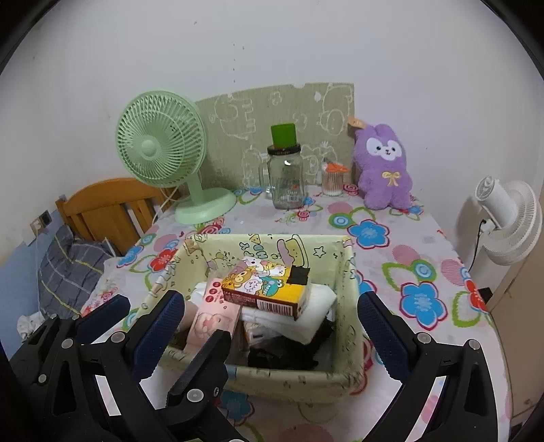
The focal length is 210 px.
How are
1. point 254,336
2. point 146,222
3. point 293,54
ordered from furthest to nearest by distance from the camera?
point 146,222
point 293,54
point 254,336

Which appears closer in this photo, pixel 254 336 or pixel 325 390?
pixel 325 390

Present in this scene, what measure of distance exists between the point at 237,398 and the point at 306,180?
0.527 meters

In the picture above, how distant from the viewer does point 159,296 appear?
0.608 feet

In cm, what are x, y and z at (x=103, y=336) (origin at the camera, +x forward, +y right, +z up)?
(22.9, -27.2, -16.9)

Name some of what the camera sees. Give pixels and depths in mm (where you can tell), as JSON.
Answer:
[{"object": "wooden chair", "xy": [109, 207], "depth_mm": 685}, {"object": "white fan", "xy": [507, 220]}, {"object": "yellow cartoon tissue pack", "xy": [269, 289], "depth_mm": 167}, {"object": "pink tissue pack", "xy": [211, 316], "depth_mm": 174}, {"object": "white folded cloth", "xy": [313, 313], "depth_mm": 167}, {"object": "pale yellow fabric basket", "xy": [343, 269], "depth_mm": 193}]

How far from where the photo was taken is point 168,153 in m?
0.339

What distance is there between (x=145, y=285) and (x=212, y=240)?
0.195 meters

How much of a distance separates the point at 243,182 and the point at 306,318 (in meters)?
0.497

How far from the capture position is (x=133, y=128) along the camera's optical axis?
1.001ft

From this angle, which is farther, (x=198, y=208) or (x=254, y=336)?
(x=198, y=208)

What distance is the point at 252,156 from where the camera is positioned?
54.7 centimetres

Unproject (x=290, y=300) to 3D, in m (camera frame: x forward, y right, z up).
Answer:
(0.153, 0.015, -0.051)

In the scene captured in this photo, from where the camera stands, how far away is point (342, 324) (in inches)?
6.34

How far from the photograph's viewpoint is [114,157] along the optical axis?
1.895 ft

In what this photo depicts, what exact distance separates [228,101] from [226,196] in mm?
257

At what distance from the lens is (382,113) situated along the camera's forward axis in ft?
1.369

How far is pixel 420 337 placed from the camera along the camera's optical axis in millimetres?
60
